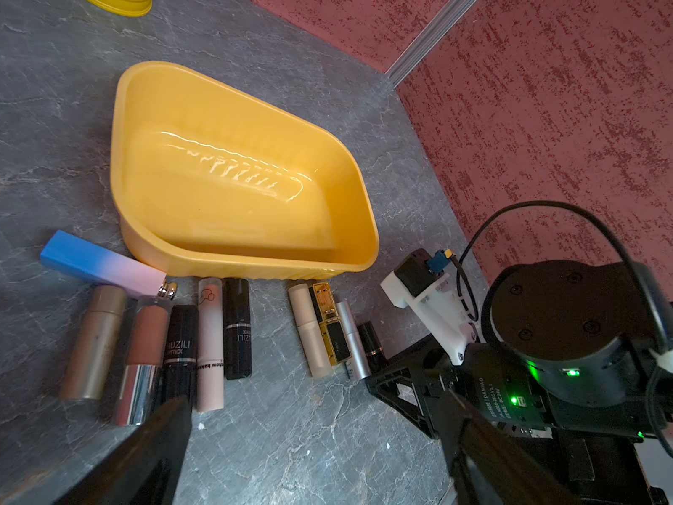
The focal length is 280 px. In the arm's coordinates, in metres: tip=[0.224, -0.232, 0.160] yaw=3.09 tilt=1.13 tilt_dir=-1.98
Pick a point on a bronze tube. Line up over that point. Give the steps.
Bronze tube: at (94, 341)
Where the gripper would land: (185, 424)
Gap right in the picture ~ -0.068 m
Gap up in the picture ~ 0.041 m
Picture right, in the arm's axes = (cos(yaw), sin(yaw)) = (cos(3.09), sin(3.09)) = (-0.999, 0.052)
Picture up, in the arm's axes = (-sin(yaw), cos(yaw)) = (-0.052, -0.999)
Move = gap right * picture right + gap up * picture up = -0.068 * (-0.999, 0.052) + 0.041 * (-0.052, -0.999) = (0.066, -0.044) m
Goal = tip + move = (0.224, -0.232) + (0.066, -0.044) = (0.290, -0.276) m
Distance to move = sqrt(0.066**2 + (-0.044)**2) = 0.079 m
Lined up to begin with (within 0.02 m)? 0.079 >= 0.02, so no
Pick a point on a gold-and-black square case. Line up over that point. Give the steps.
Gold-and-black square case: at (330, 323)
Where the gripper would land: (185, 424)
Gap right in the picture ~ 0.115 m
Gap up in the picture ~ 0.083 m
Picture right, in the arm's axes = (cos(yaw), sin(yaw)) = (cos(3.09), sin(3.09)) = (-0.999, 0.052)
Picture up, in the arm's axes = (-sin(yaw), cos(yaw)) = (-0.052, -0.999)
Move = gap right * picture right + gap up * picture up = 0.115 * (-0.999, 0.052) + 0.083 * (-0.052, -0.999) = (-0.119, -0.077) m
Goal = tip + move = (0.224, -0.232) + (-0.119, -0.077) = (0.105, -0.309) m
Distance to move = sqrt((-0.119)**2 + (-0.077)**2) = 0.142 m
Lined up to begin with (within 0.02 m)? 0.142 >= 0.02, so no
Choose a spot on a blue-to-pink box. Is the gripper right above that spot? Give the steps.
Blue-to-pink box: at (102, 262)
Where the gripper would land: (185, 424)
Gap right in the picture ~ -0.080 m
Gap up in the picture ~ 0.087 m
Picture right, in the arm's axes = (cos(yaw), sin(yaw)) = (cos(3.09), sin(3.09)) = (-0.999, 0.052)
Picture up, in the arm's axes = (-sin(yaw), cos(yaw)) = (-0.052, -0.999)
Move = gap right * picture right + gap up * picture up = -0.080 * (-0.999, 0.052) + 0.087 * (-0.052, -0.999) = (0.075, -0.091) m
Goal = tip + move = (0.224, -0.232) + (0.075, -0.091) = (0.299, -0.323) m
Distance to move = sqrt(0.075**2 + (-0.091)**2) = 0.118 m
Lined up (within 0.02 m)? 0.118 >= 0.02, so no
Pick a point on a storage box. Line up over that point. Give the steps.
Storage box: at (236, 184)
Where the gripper would land: (185, 424)
Gap right in the picture ~ 0.004 m
Gap up in the picture ~ 0.209 m
Picture right, in the arm's axes = (cos(yaw), sin(yaw)) = (cos(3.09), sin(3.09)) = (-0.999, 0.052)
Picture up, in the arm's axes = (-sin(yaw), cos(yaw)) = (-0.052, -0.999)
Move = gap right * picture right + gap up * picture up = 0.004 * (-0.999, 0.052) + 0.209 * (-0.052, -0.999) = (-0.015, -0.209) m
Goal = tip + move = (0.224, -0.232) + (-0.015, -0.209) = (0.209, -0.441) m
Distance to move = sqrt((-0.015)**2 + (-0.209)**2) = 0.210 m
Lined up to begin with (within 0.02 m)? 0.210 >= 0.02, so no
